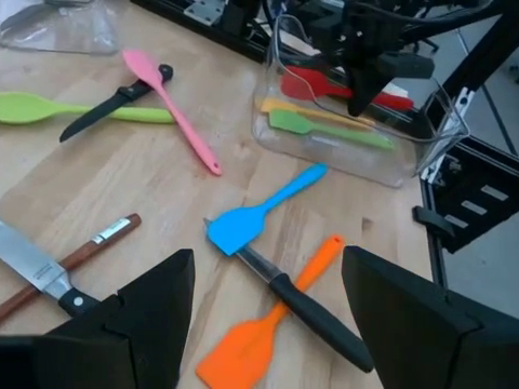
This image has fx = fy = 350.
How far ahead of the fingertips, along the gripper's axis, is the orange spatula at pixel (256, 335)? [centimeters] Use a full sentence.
Depth-wise, along the approach, the orange spatula at pixel (256, 335) lies in front of the fingers by 12.6 centimeters.
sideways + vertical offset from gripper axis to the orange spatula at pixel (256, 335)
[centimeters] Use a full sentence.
In the gripper's own frame, pointing the fingers straight at the orange spatula at pixel (256, 335) calls for a shift of 0.8 centimeters to the right and 14.1 centimeters down.
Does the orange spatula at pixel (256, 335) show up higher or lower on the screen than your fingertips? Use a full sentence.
In the image, the orange spatula at pixel (256, 335) appears lower than the fingertips.
